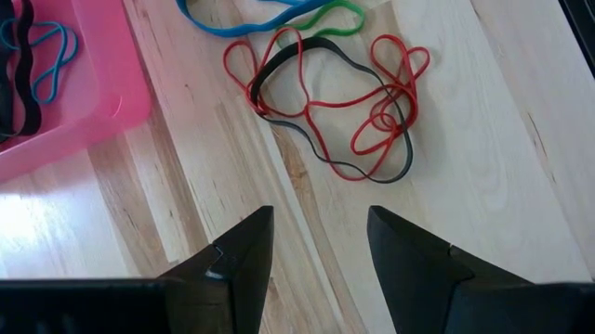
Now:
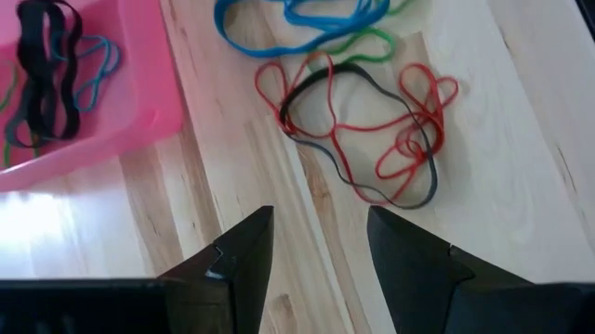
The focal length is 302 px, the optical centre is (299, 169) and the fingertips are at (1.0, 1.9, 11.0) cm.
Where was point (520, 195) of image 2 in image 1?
[494, 164]
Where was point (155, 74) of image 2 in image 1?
[117, 59]
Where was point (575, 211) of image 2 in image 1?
[547, 178]
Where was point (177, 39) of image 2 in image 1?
[138, 21]
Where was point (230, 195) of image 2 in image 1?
[206, 181]
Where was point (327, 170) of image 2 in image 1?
[303, 149]
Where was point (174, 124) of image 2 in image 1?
[142, 112]
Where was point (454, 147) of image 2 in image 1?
[428, 118]
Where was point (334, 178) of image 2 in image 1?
[310, 157]
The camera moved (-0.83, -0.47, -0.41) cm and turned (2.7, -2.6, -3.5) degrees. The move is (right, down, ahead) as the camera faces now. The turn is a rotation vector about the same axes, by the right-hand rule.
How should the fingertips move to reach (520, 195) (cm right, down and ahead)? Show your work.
Match in image 1: (494, 164)
Lens distortion: small
Without the rotation = (494, 164) rotated by (-2.7, 2.6, 3.5) degrees = (514, 191)
Disparity in x = 514 - 520 = -6 px, too small to triangulate
Depth ≈ 21.5 cm
Right of the camera ≈ 15.9 cm
Down from the camera ≈ 1.9 cm
From the fingertips = (right, down, depth) - fingertips = (15.9, 1.9, 21.5) - (1.0, 1.9, 11.0) = (14.9, 0.0, 10.5) cm
Would closing now pinch that exact spot? no
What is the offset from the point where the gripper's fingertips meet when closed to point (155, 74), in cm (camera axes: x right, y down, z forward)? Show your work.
Match in image 1: (117, 59)
Lens distortion: small, but the shift is too small to rely on once the turn is undone
Depth ≈ 26.1 cm
Right of the camera ≈ -12.6 cm
Down from the camera ≈ -8.3 cm
From the fingertips = (right, down, depth) - fingertips = (-12.6, -8.3, 26.1) - (1.0, 1.9, 11.0) = (-13.6, -10.2, 15.1) cm
Would closing now pinch that exact spot? no
